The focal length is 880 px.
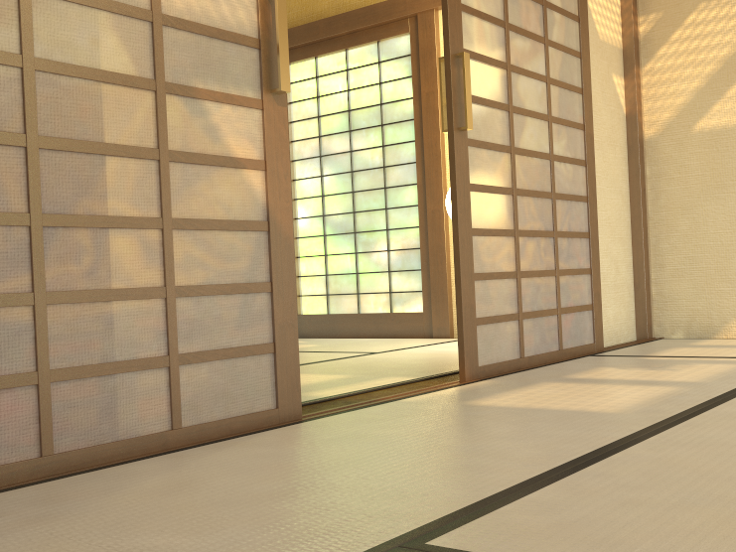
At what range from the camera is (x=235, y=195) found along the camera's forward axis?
2.53 metres

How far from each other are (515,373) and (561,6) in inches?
73.2

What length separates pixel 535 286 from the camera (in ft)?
12.9

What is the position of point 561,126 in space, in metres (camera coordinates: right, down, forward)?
(0.93, -0.72, 4.20)

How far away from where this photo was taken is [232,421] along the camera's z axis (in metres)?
2.47

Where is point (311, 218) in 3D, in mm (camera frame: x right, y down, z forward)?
(-432, -437, 6769)

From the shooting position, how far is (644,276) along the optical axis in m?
5.05

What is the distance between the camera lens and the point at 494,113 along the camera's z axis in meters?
3.70

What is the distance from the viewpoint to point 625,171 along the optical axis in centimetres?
505

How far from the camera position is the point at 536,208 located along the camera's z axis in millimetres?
3967

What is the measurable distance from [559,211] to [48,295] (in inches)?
106

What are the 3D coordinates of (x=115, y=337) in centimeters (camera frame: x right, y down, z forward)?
(-62, 15, 220)

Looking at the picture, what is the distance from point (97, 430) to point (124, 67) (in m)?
0.91

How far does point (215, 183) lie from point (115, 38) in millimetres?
462

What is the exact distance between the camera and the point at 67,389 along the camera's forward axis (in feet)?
6.85

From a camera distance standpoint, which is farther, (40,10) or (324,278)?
(324,278)

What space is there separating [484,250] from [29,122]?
2013mm

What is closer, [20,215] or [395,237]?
[20,215]

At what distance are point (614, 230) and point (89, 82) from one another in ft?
11.2

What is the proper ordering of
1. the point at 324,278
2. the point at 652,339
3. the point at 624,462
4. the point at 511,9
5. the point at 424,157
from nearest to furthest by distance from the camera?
the point at 624,462, the point at 511,9, the point at 652,339, the point at 424,157, the point at 324,278

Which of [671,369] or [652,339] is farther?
[652,339]

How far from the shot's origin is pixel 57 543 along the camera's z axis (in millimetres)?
1469

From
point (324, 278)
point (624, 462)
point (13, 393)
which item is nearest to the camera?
point (624, 462)
